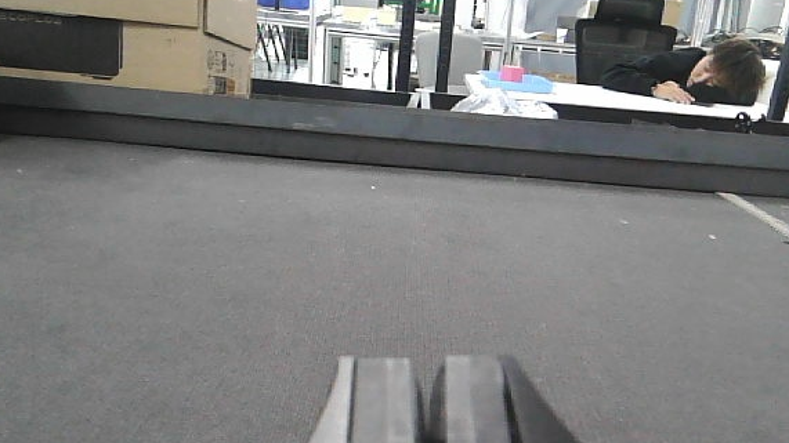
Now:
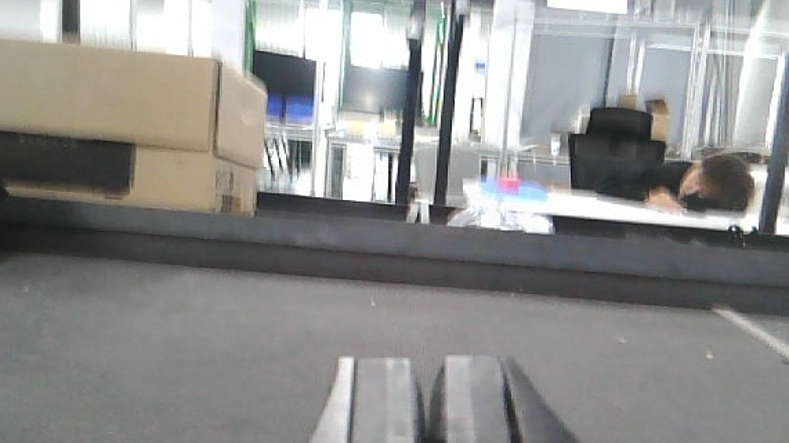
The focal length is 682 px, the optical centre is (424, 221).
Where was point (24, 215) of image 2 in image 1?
[12, 97]
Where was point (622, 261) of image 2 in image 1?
[628, 144]
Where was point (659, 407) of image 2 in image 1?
[660, 284]
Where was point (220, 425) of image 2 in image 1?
[221, 299]
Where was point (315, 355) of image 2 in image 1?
[315, 235]
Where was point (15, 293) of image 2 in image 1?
[9, 174]
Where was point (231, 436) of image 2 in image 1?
[232, 310]
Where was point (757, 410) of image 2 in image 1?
[758, 287]
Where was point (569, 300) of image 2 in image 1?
[572, 184]
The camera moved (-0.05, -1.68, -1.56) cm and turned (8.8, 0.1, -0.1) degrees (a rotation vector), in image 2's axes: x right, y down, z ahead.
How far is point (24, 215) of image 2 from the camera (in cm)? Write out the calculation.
In image 1: (12, 97)
Lens distortion: small
With the camera's turn undone = (12, 97) rotated by (-8.8, -0.1, 0.1) degrees = (17, 202)
Shift in y = 202 − 215 = -13 px
Pixels from centre = 202 − 221 = -19 px
Depth = (focal length × move down − pixels from centre × move ahead) / shift = (682 × (-1.68) − (-19) × (-1.56)) / (-13) = (-1145.76 − 29.64) / (-13) = -1175.4 / (-13) = 90.4 cm
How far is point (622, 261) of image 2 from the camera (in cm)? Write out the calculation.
In image 1: (628, 144)
Lens distortion: small
With the camera's turn undone = (628, 144) rotated by (-8.8, -0.1, 0.1) degrees = (626, 249)
Shift in y = 249 − 261 = -12 px
Pixels from centre = 249 − 221 = 28 px
Depth = (focal length × move down − pixels from centre × move ahead) / shift = (682 × (-1.68) − 28 × (-1.56)) / (-12) = (-1145.76 − (-43.68)) / (-12) = -1102.08 / (-12) = 91.8 cm
